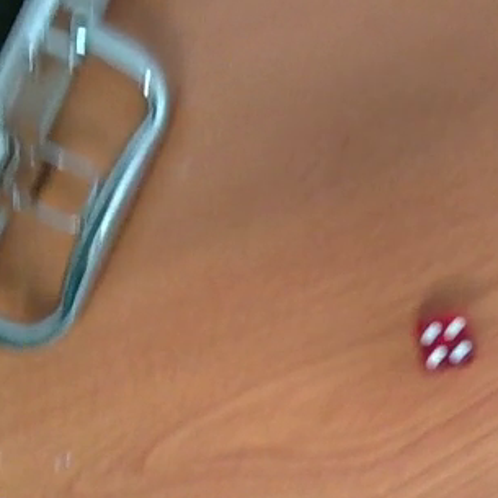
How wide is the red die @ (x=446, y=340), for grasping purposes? 15 millimetres, roughly.
